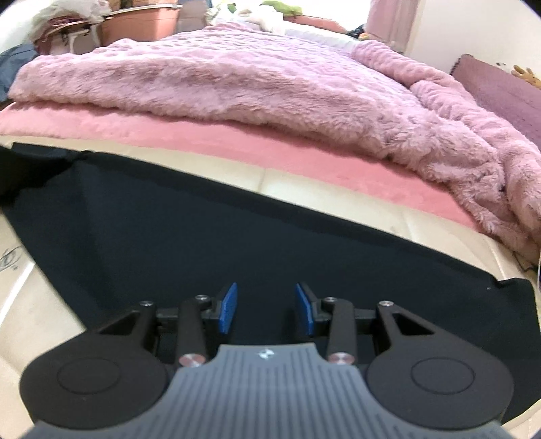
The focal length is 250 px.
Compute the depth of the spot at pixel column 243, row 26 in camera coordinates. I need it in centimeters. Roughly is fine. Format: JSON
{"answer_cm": 143}
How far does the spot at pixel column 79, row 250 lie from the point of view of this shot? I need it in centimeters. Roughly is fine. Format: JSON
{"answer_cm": 17}
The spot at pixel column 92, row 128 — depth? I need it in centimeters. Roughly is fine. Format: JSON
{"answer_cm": 33}
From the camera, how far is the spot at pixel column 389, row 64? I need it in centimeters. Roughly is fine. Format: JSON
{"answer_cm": 106}
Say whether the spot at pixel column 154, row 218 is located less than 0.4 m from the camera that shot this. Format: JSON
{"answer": true}
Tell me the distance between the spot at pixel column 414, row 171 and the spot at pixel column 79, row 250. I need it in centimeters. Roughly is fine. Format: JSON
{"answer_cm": 48}
